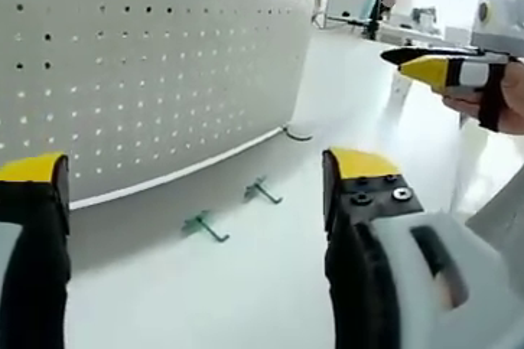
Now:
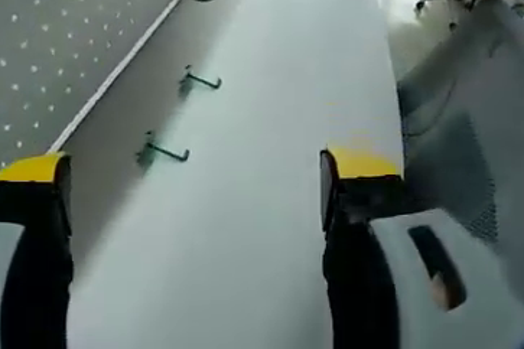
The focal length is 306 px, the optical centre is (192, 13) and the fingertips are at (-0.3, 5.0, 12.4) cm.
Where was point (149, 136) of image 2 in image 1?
[203, 214]
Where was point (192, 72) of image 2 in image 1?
[261, 185]
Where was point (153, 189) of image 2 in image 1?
[186, 252]
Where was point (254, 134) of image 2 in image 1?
[291, 245]
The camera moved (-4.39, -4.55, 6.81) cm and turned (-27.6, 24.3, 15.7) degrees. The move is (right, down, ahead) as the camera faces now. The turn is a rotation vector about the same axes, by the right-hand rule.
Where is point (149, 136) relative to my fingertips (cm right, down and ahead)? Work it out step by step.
Same point in image 1: (203, 214)
Lens distortion: too large to triangulate
Depth ≈ 28.0 cm
Right of the camera ≈ -4.2 cm
Down from the camera ≈ 12.1 cm
Offset = (right, down, depth) - fingertips = (-4.2, 12.1, 28.0) - (-0.3, 5.0, 12.4) = (-3.9, 7.1, 15.6) cm
Between the fingers? no
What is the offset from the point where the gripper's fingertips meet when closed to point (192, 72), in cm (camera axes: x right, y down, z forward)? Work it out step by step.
Same point in image 1: (261, 185)
Lens distortion: too large to triangulate
Depth ≈ 37.3 cm
Right of the camera ≈ 0.0 cm
Down from the camera ≈ 7.4 cm
Offset = (right, down, depth) - fingertips = (0.0, 7.4, 37.3) - (-0.3, 5.0, 12.4) = (0.3, 2.4, 24.9) cm
Between the fingers? no
